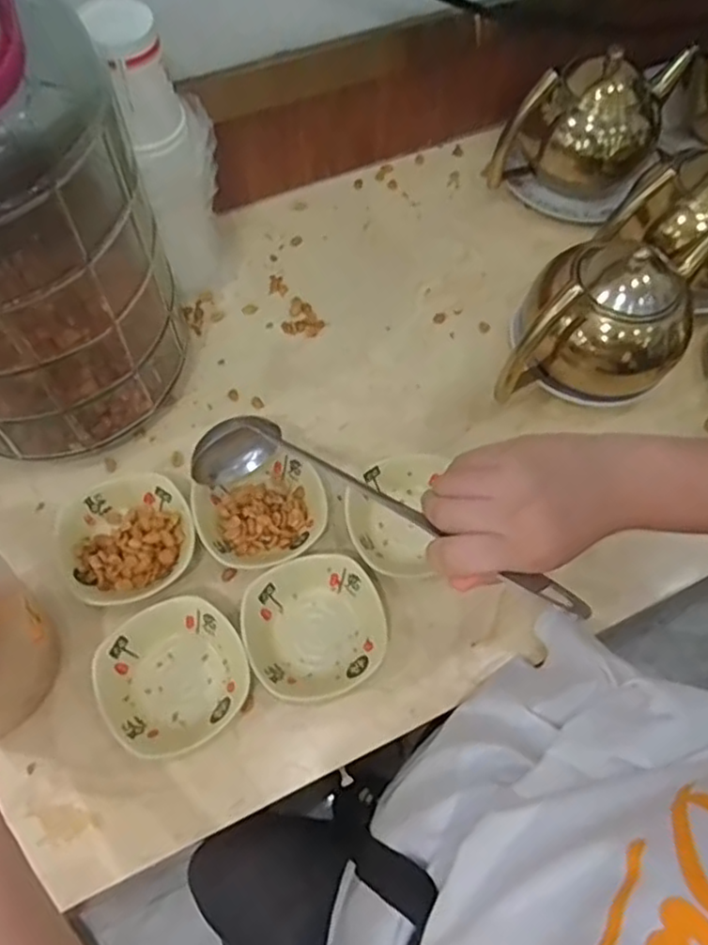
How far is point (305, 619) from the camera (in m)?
0.485
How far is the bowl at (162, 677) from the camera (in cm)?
48.3
